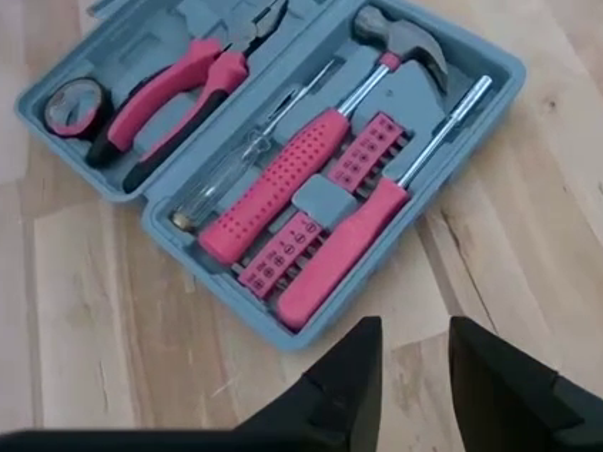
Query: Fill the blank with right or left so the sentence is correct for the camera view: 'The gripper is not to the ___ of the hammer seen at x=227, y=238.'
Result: Left.
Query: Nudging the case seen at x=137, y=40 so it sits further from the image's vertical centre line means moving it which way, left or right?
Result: Left.
